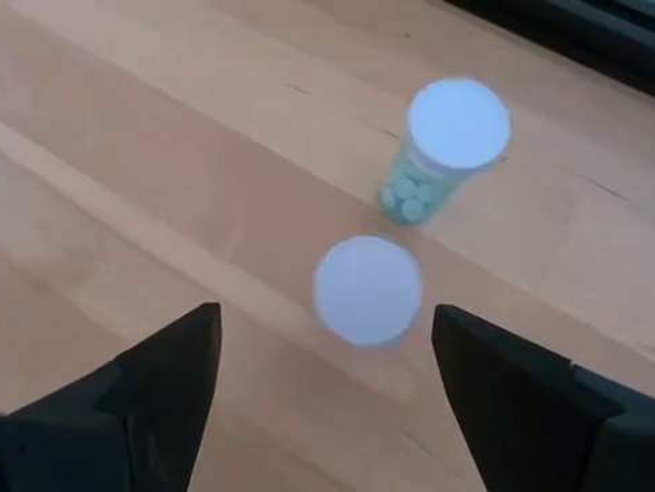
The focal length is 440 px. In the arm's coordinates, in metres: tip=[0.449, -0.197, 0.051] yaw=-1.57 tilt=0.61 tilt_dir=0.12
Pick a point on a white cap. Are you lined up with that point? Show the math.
White cap: pixel (367, 272)
Where the gripper would land, going straight down: (333, 319)
Offset right in the picture: about 0.009 m
Offset up in the picture: about 0.011 m
Picture right, in the arm's axes = (cos(yaw), sin(yaw)) = (cos(-1.57), sin(-1.57)) = (0.001, -1.000)
Picture up, in the arm's axes = (-sin(yaw), cos(yaw)) = (1.000, 0.001)
Move = offset right * picture right + offset up * picture up = 0.009 * (0.001, -1.000) + 0.011 * (1.000, 0.001) = (0.011, -0.009) m
New position = tip + move = (0.449, -0.197) + (0.011, -0.009) = (0.460, -0.206) m
Length of the move = sqrt(0.011^2 + (-0.009)^2) = 0.014 m
Lined up (within 0.02 m)? 0.014 < 0.02, so yes
